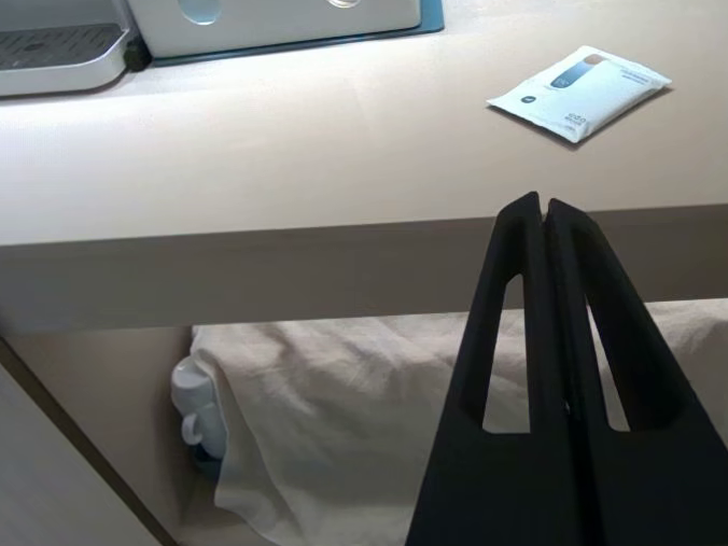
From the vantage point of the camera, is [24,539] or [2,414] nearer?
[2,414]

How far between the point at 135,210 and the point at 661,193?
0.40 metres

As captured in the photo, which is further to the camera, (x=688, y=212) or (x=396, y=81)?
(x=396, y=81)

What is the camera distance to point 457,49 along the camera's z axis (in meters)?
0.68

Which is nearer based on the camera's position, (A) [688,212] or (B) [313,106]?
(A) [688,212]

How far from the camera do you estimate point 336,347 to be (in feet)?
2.86

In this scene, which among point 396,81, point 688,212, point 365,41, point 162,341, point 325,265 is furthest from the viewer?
point 162,341

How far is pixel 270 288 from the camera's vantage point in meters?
0.57

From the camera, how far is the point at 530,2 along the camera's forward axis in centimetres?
73.6

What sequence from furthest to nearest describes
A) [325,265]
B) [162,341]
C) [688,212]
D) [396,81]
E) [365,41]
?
1. [162,341]
2. [365,41]
3. [396,81]
4. [325,265]
5. [688,212]

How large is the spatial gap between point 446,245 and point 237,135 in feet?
0.76

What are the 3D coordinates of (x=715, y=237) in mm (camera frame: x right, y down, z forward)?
(249, -25, 467)

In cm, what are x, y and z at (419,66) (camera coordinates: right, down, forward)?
(5.3, -19.9, 66.8)

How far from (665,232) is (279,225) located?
27.7 centimetres

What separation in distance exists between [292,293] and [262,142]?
0.455 ft

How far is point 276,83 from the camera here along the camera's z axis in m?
0.69

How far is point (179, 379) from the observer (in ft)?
2.93

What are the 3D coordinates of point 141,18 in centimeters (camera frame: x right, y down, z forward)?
(-21.8, -25.4, 73.5)

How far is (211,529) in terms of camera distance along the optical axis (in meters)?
0.94

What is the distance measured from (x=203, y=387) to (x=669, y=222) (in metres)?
0.61

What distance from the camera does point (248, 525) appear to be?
3.073 feet

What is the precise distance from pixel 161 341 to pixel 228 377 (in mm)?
93

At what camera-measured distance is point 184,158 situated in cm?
61.9
